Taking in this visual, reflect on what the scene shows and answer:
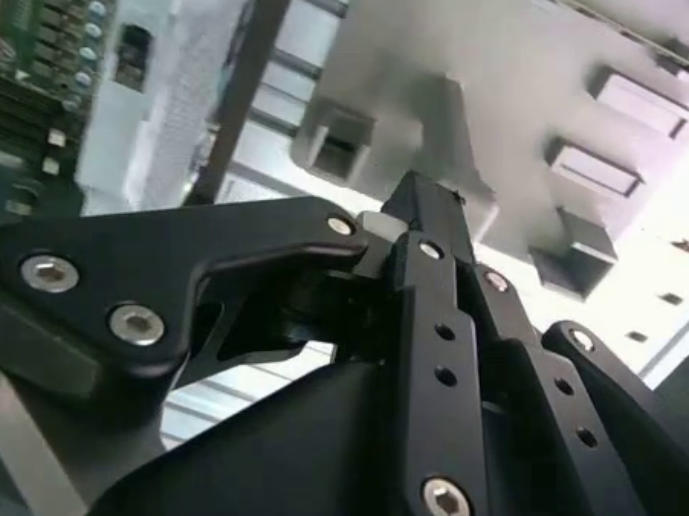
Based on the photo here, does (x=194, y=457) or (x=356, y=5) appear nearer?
(x=194, y=457)

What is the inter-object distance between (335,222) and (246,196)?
0.953 ft

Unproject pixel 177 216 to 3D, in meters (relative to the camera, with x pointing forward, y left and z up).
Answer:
(0.100, 0.027, 0.007)

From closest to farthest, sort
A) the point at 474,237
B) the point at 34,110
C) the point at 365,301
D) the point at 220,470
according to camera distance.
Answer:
the point at 220,470
the point at 365,301
the point at 474,237
the point at 34,110

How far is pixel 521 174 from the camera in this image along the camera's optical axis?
366 mm

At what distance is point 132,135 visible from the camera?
199 mm

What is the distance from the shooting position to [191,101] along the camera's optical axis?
10.12 inches

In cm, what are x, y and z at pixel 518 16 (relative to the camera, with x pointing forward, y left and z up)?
(31.4, -9.3, 13.0)

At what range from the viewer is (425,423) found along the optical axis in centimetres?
7.5

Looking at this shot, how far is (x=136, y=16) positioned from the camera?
177 millimetres

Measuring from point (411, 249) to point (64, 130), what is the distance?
30.2cm

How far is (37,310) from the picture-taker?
0.236 ft

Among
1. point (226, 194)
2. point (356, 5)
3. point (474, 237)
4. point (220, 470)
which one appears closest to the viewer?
point (220, 470)

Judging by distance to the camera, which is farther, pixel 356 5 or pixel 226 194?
pixel 226 194

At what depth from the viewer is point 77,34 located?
0.333 meters

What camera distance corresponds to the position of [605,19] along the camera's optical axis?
1.010 feet

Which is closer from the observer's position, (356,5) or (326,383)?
(326,383)

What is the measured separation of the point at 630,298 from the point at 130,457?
41.6 centimetres

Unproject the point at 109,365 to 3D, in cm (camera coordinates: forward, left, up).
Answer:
(7.1, 2.7, -1.2)

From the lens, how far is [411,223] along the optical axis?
5.48 inches

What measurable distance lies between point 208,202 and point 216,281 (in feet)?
0.990

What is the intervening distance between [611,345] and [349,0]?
1.019 feet
